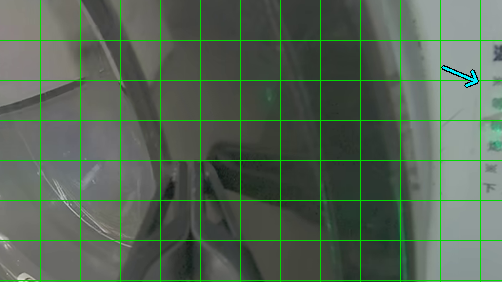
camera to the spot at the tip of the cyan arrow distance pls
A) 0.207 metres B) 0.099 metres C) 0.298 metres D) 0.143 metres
B) 0.099 metres
